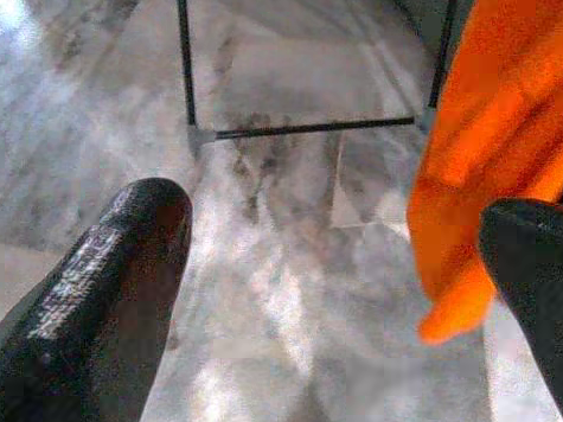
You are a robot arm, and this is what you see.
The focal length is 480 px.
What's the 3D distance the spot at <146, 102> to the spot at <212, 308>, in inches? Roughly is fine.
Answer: Approx. 19 inches
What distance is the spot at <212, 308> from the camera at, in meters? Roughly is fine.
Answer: Approx. 0.82 meters
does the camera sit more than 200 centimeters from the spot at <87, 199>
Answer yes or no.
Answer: No
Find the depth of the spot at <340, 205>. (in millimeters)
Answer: Approx. 970 millimeters
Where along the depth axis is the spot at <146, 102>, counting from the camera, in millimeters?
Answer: Approx. 1057 millimeters
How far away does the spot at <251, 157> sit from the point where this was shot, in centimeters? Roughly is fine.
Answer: Approx. 101 centimeters
